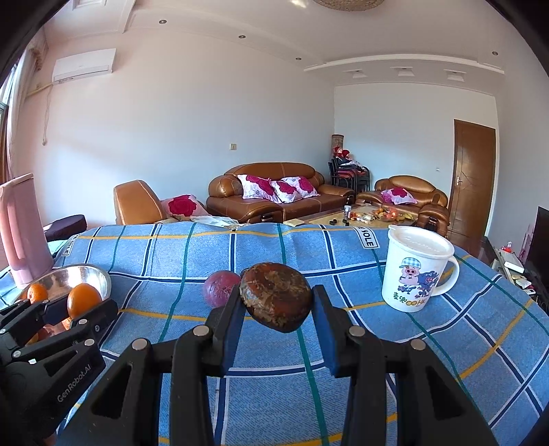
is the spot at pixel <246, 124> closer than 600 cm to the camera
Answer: yes
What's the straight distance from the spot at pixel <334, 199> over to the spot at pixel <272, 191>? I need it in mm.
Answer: 1021 mm
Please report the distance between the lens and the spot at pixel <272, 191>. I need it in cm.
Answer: 251.4 cm
